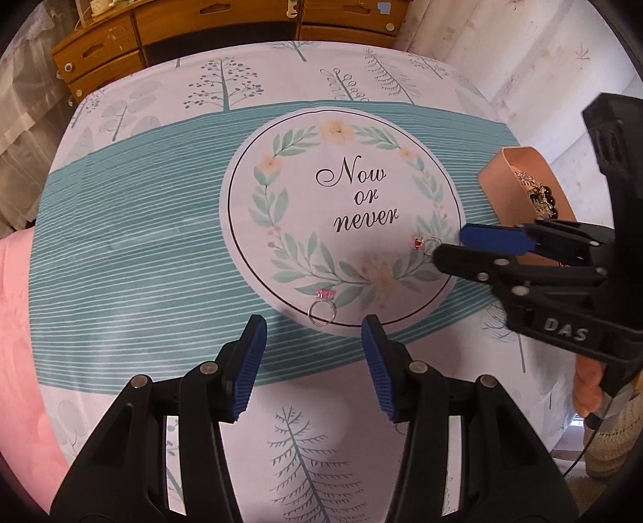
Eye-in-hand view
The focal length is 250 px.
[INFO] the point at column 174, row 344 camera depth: 13.1cm
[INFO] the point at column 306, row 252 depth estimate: 16.2cm
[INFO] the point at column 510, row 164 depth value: 22.4cm
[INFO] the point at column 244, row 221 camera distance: 16.3cm
